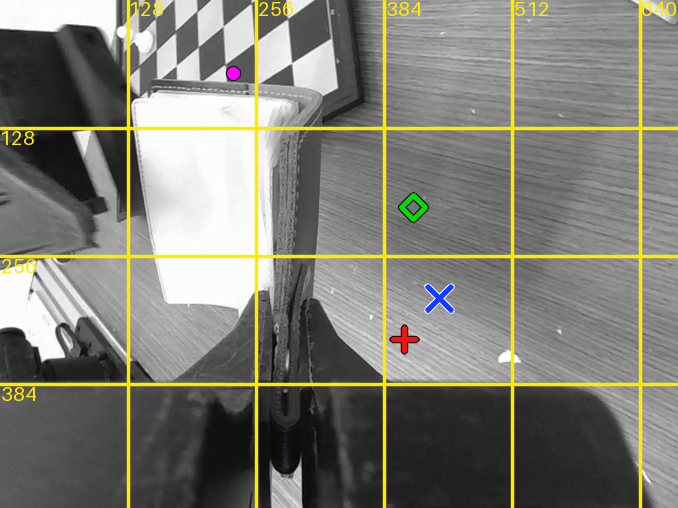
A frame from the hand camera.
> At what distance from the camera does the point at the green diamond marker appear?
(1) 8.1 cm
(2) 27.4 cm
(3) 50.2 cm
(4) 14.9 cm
(2)
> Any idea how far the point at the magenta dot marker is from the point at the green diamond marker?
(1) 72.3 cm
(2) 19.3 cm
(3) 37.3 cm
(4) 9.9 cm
(2)
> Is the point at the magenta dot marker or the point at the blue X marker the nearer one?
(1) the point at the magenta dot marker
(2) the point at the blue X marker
(2)
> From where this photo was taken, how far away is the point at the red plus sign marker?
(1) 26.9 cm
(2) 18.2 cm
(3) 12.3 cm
(1)
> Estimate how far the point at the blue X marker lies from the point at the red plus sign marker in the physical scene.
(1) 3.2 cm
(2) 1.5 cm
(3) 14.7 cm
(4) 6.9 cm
(1)
